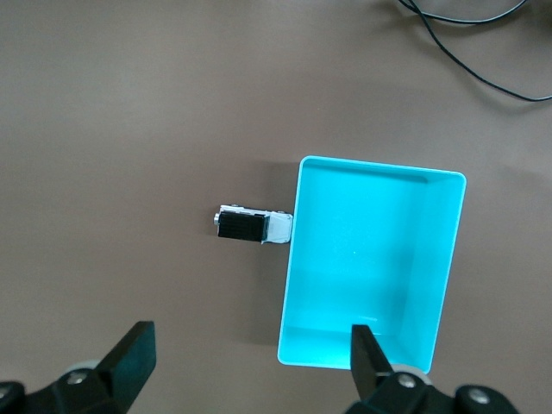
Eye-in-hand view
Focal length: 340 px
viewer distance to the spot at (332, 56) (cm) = 54.7
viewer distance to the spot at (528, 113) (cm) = 56.5
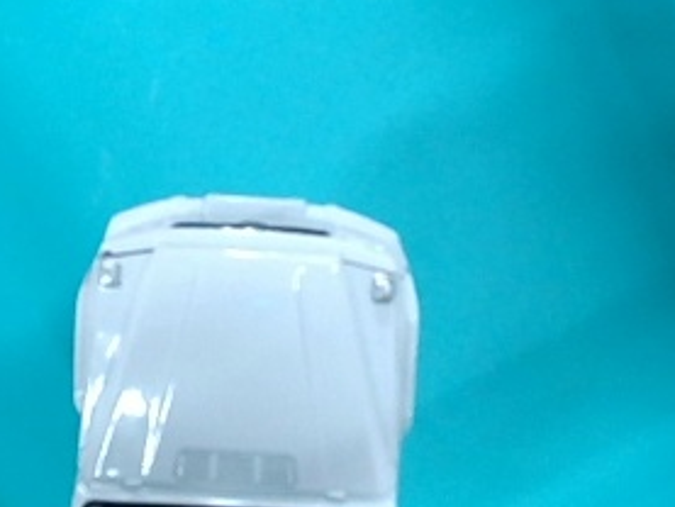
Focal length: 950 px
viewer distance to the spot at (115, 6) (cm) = 27.4
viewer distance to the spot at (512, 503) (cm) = 32.8
